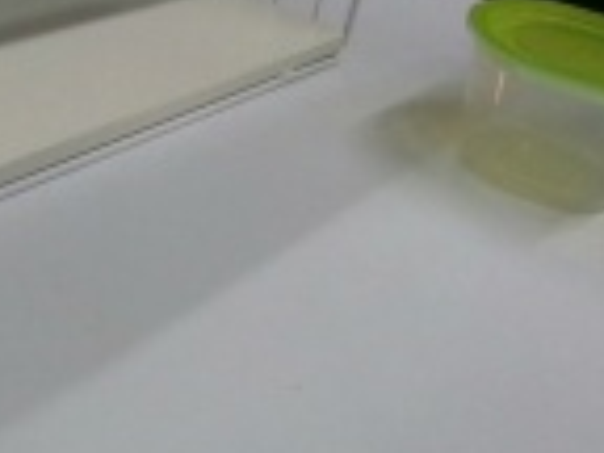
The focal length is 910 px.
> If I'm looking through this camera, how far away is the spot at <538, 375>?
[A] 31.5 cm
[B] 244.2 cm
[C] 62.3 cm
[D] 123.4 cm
[A] 31.5 cm
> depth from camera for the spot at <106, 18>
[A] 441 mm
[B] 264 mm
[A] 441 mm
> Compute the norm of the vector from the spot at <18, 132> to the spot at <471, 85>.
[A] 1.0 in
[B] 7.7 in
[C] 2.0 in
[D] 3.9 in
[B] 7.7 in
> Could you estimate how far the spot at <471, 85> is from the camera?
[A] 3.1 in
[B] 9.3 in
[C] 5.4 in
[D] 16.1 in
[D] 16.1 in
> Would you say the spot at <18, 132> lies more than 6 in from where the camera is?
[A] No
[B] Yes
[B] Yes
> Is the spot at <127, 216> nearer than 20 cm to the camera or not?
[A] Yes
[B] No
[B] No
